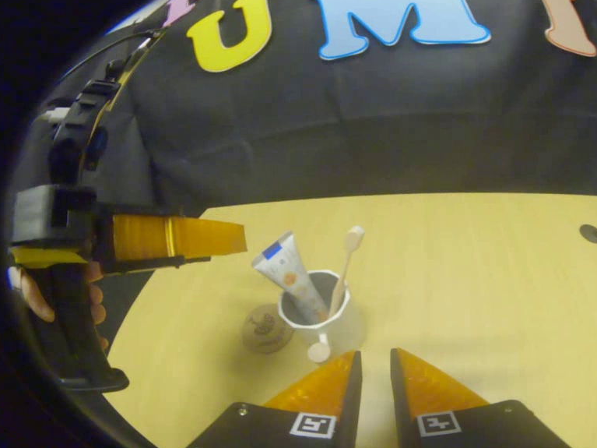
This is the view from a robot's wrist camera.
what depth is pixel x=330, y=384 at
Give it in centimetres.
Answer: 10.2 cm.
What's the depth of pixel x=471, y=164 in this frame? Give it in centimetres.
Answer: 42.5 cm.
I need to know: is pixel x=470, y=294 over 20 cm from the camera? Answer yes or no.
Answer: Yes.
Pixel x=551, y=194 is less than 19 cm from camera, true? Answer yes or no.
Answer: No.
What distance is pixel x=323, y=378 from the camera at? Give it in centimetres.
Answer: 10.9 cm.
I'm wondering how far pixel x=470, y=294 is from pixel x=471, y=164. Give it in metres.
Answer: 0.334 m.
